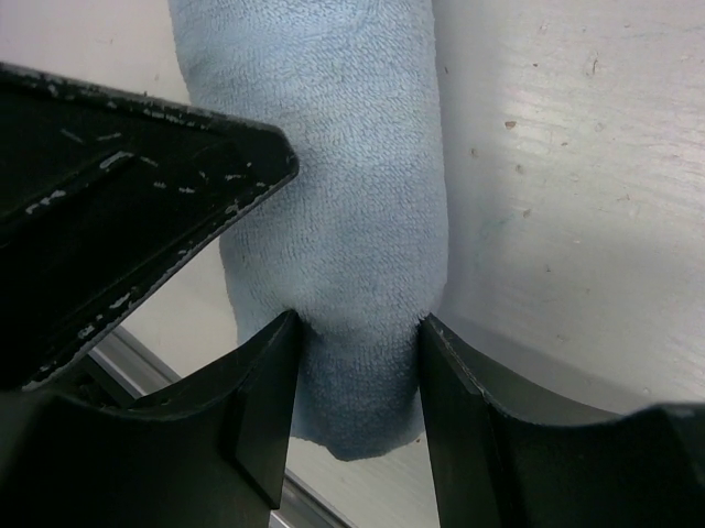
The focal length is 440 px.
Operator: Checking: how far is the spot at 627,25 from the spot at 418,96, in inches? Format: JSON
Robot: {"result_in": 2.6}
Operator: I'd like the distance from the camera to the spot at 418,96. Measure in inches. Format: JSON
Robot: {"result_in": 5.0}
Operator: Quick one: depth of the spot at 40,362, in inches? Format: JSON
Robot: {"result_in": 3.2}
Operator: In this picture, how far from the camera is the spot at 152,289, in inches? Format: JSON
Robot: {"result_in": 3.6}
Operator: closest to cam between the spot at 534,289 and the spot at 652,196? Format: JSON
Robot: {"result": "spot at 652,196"}
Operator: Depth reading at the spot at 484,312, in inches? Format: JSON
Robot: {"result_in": 6.3}
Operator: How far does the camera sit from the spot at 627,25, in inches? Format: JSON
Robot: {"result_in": 5.1}
